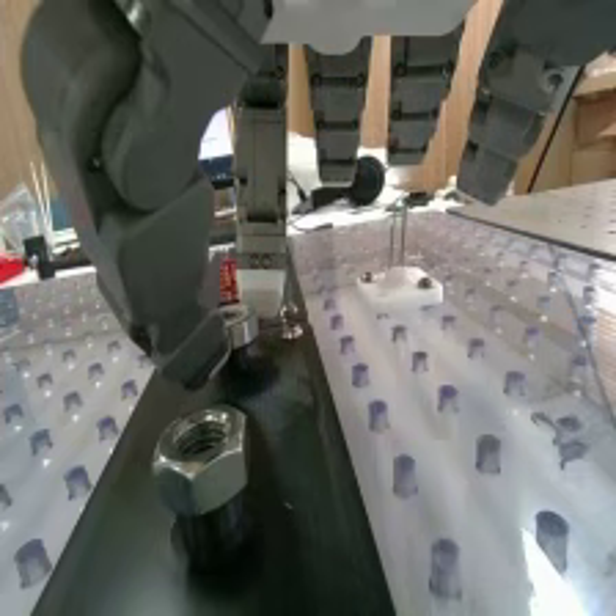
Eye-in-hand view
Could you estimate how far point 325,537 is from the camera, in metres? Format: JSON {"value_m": 0.079}
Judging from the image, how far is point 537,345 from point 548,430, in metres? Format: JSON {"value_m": 0.048}
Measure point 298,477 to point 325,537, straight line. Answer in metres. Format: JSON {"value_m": 0.018}
